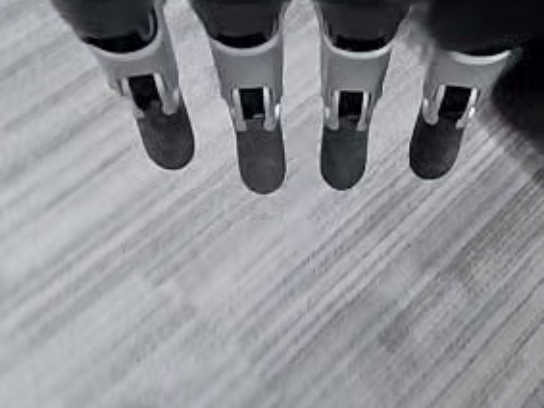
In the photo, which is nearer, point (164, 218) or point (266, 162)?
point (266, 162)

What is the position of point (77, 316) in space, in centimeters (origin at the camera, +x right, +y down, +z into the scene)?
(-17.6, 10.3, 54.9)

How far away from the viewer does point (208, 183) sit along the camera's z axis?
61.2cm

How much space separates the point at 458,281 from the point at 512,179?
0.454 ft

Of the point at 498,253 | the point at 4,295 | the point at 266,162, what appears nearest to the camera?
the point at 266,162

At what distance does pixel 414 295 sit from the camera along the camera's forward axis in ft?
1.961

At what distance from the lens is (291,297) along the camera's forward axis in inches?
22.88

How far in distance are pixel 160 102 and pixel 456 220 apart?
532 mm

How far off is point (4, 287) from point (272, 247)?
0.246m

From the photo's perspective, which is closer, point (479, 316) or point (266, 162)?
point (266, 162)

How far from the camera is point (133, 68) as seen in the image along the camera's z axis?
134mm

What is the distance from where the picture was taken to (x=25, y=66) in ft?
2.089

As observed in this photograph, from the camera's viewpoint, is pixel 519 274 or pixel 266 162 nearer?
pixel 266 162

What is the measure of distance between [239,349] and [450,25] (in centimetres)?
51.3

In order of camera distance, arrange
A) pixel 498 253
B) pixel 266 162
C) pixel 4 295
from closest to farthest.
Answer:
pixel 266 162 → pixel 4 295 → pixel 498 253

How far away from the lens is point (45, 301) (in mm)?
551

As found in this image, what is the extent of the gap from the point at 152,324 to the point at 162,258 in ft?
0.208

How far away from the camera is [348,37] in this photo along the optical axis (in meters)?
0.137

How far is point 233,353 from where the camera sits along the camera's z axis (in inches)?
21.87

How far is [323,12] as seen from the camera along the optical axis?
129 millimetres

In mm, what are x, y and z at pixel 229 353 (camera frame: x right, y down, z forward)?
(-39, 140, 555)

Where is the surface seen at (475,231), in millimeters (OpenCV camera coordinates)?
(217, 30, 631)

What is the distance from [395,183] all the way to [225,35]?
0.525 m
